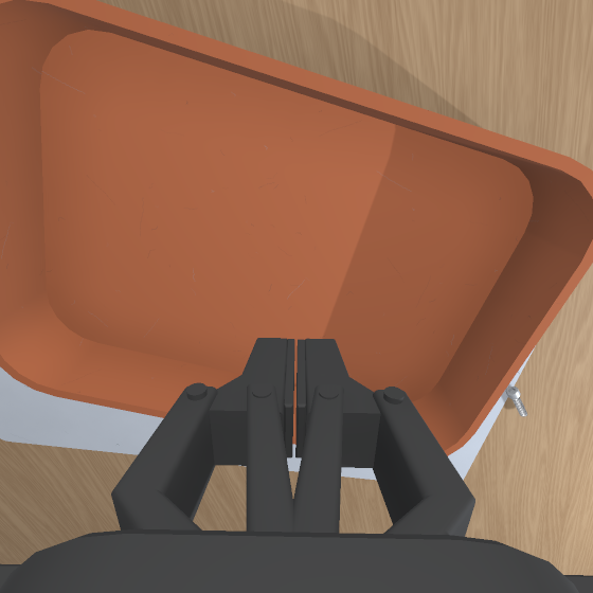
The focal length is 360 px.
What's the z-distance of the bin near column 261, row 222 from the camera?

23.0 cm

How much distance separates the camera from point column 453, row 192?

22.2 cm

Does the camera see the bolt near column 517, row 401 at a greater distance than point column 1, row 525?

no

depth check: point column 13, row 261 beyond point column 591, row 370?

no

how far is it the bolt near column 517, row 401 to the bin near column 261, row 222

25.0 cm

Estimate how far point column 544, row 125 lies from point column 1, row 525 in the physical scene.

59.6 cm

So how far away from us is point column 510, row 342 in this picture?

22.1 cm

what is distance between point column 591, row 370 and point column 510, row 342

12.8 cm

